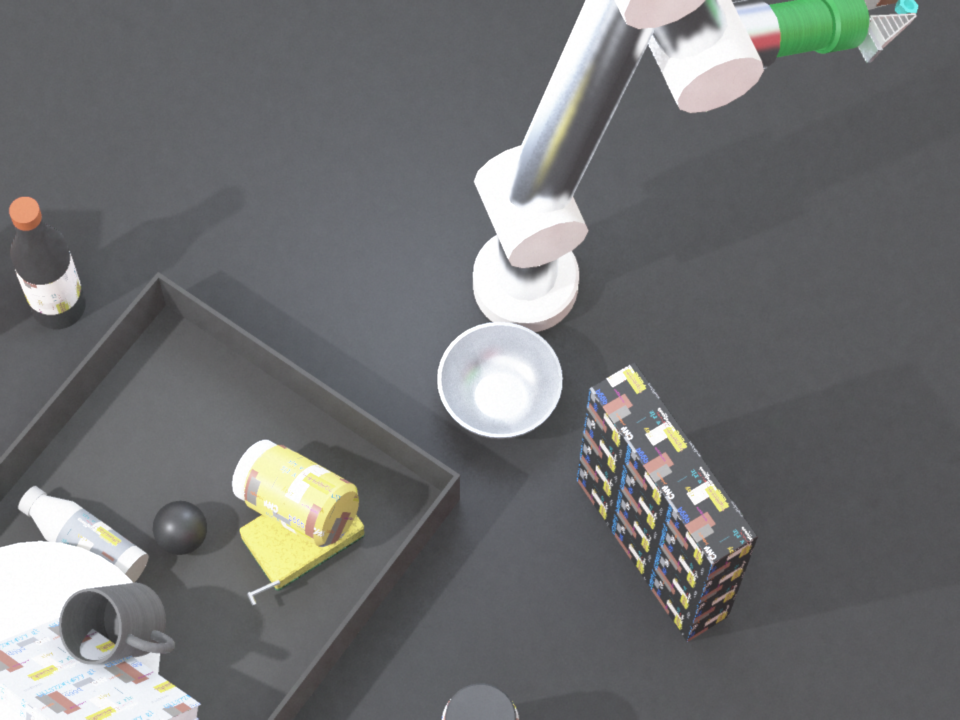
the bottle at (82,531) to the jar at (296,493) dist: 0.23 metres
the jar at (296,493) depth (from camera): 2.44 metres
the mug at (116,621) distance from viewpoint: 2.41 metres
distance from camera to the bottle at (82,531): 2.47 metres
